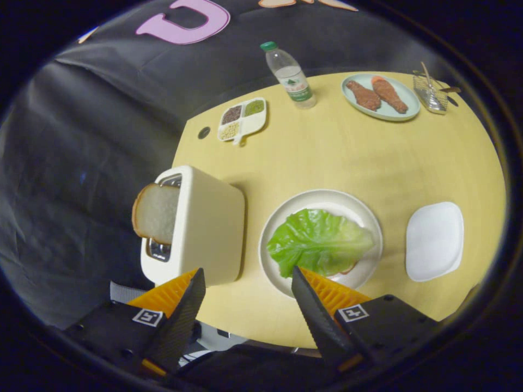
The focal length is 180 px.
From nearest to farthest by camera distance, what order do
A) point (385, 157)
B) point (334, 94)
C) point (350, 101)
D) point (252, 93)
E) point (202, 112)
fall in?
point (385, 157), point (350, 101), point (334, 94), point (252, 93), point (202, 112)

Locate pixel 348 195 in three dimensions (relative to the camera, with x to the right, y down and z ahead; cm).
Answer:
(14.4, -0.3, 27.0)

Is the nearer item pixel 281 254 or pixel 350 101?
pixel 281 254

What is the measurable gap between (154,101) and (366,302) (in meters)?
0.899

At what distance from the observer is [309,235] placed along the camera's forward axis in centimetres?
28.0

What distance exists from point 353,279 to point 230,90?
2.665ft

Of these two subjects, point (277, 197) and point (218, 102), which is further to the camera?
point (218, 102)

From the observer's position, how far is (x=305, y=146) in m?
0.376

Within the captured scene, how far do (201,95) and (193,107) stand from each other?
0.074 metres

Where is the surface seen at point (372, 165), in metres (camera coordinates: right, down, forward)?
(0.215, -0.069, 0.296)

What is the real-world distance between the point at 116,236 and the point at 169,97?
724 mm

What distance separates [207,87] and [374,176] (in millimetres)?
699

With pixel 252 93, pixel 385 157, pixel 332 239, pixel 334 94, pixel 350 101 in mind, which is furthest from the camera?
pixel 252 93

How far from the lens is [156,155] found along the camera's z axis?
678 millimetres

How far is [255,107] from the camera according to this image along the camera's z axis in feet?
1.541

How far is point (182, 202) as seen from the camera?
23.4 cm

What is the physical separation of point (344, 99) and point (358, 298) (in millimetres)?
492

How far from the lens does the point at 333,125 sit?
1.182ft

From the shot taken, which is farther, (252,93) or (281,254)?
(252,93)

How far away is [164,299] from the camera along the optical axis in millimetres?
81

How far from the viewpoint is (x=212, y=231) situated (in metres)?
0.273

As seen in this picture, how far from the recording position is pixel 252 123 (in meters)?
0.451

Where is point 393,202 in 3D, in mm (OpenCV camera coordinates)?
(236, 11, 256)
